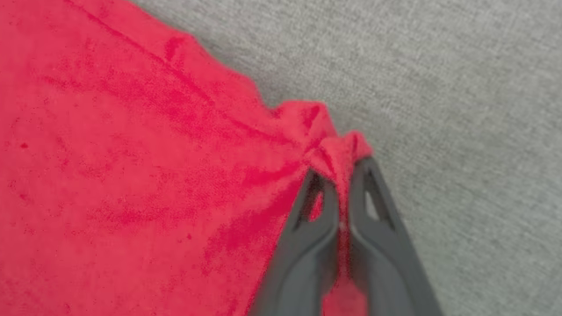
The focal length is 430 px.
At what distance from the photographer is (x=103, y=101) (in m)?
0.145

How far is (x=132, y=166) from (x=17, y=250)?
47mm

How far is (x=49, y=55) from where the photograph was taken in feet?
0.483

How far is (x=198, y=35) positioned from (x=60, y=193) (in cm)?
6.8

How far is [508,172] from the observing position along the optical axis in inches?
5.24

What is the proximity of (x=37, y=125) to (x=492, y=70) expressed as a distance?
0.491 feet

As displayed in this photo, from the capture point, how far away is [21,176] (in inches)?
5.85

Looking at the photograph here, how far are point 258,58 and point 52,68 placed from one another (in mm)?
67

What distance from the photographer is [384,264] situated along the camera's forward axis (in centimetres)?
7.2

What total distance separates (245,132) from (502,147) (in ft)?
0.275

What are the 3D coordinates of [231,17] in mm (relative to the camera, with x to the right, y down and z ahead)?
(-16, -47, 143)

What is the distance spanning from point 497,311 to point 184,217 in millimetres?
106

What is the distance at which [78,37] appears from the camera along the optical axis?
14.6cm

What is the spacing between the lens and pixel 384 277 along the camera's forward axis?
0.070 meters

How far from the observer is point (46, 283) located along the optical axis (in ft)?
0.484

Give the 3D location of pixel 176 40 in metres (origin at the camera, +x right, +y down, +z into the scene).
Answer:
(-0.033, -0.038, 0.140)

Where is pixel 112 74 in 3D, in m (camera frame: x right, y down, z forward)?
(-0.054, -0.027, 0.144)

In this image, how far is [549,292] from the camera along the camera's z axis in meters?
0.133
